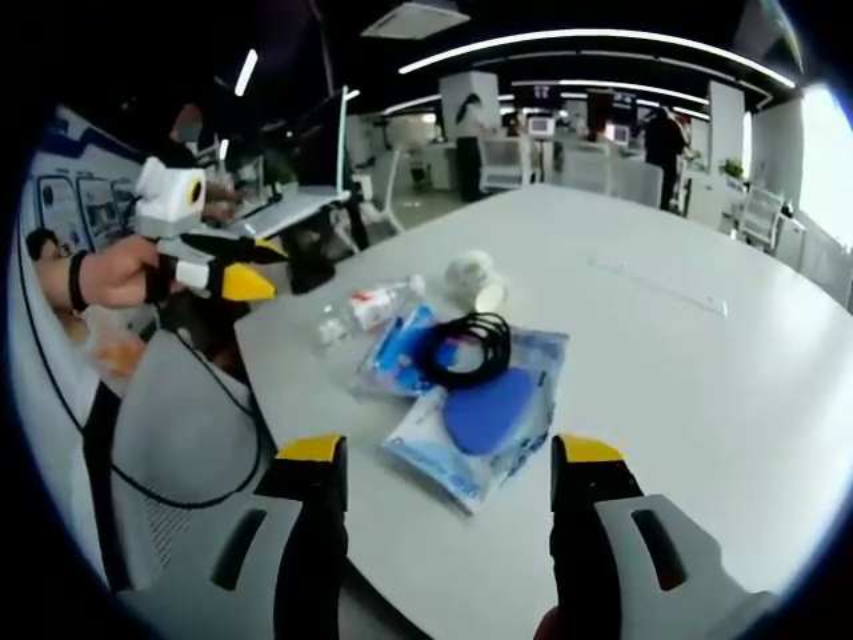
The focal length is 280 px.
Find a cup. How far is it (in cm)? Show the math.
Location: (472, 276)
Edge pixels: (457, 297), (494, 271)
Size in pixels = √((494 − 457)² + (297 − 271)²) = 45 px
Real size ≈ 6.5 cm
Distance = focal length × real size ÷ size in pixels = 280 × 6.5 ÷ 45 = 40.4 cm
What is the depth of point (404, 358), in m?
0.32
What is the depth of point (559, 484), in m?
0.07
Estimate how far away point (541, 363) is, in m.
0.29
